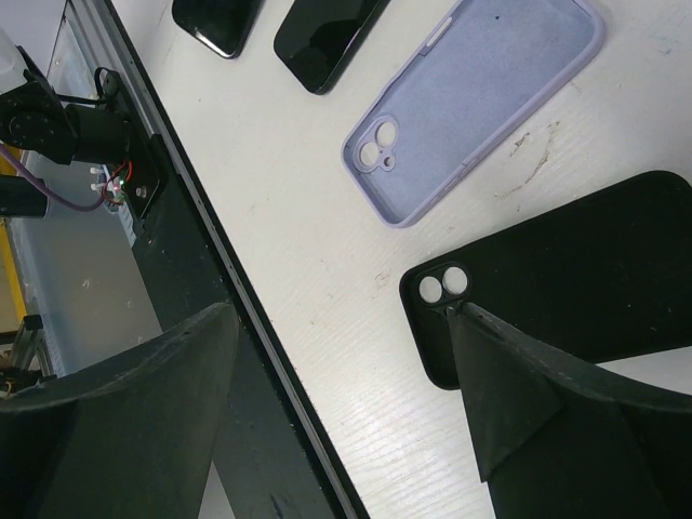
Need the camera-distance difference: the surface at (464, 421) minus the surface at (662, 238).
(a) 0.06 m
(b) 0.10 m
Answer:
(a) 0.06 m
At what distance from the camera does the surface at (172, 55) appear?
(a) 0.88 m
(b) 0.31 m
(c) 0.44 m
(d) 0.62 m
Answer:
(c) 0.44 m
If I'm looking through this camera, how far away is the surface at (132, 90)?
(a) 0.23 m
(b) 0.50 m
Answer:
(b) 0.50 m
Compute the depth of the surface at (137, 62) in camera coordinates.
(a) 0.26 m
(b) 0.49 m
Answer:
(b) 0.49 m
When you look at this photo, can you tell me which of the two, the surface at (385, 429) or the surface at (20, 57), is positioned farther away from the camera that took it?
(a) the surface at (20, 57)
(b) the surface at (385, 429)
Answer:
(a) the surface at (20, 57)
